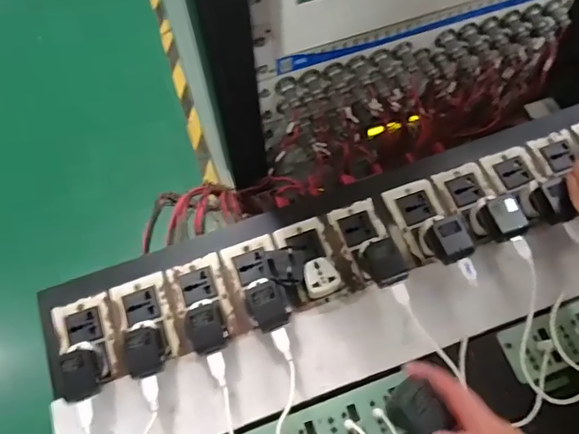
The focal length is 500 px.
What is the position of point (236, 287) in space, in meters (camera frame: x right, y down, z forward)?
(-0.064, 0.085, 0.602)

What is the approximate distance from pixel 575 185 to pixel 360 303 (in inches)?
10.82

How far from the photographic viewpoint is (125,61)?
151.7cm

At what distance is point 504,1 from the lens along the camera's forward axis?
0.691m

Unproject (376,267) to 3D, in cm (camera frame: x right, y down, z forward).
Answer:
(9.7, 5.7, 55.9)

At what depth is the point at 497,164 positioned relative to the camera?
66.0 centimetres

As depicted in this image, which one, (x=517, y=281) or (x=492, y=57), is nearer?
(x=517, y=281)

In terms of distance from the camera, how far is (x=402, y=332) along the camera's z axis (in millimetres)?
567

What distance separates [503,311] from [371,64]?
0.359 m

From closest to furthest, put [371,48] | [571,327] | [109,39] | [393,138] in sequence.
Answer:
[571,327] < [371,48] < [393,138] < [109,39]

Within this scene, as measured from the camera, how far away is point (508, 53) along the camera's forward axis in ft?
2.376

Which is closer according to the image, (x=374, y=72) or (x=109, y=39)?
(x=374, y=72)

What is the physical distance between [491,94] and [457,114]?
0.058m

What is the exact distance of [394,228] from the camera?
631 mm

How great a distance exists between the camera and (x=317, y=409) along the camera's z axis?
0.548 metres

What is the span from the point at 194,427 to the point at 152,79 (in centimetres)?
124.1

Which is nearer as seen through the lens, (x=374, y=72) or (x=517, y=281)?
(x=517, y=281)

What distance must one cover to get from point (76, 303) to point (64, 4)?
3.768 ft

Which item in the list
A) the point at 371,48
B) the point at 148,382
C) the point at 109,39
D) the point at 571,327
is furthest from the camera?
the point at 109,39

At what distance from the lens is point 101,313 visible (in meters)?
0.594

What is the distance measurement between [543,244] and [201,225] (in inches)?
16.92

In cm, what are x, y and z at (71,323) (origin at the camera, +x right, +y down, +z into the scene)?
(-25.8, 12.6, 59.1)

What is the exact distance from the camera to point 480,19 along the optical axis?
0.695 m
